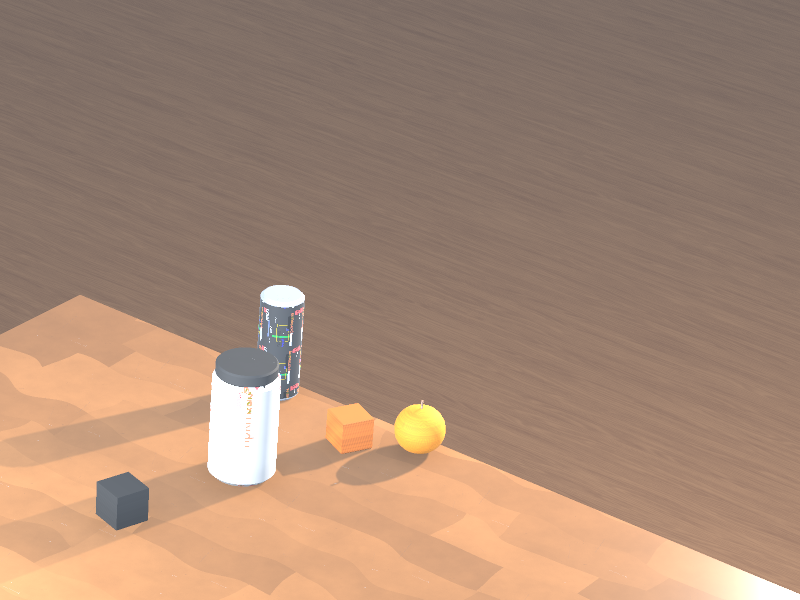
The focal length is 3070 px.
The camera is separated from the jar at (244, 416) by 3.46 m.
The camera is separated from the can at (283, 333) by 3.65 m.
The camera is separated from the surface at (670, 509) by 5.35 m.
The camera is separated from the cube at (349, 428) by 3.58 m.
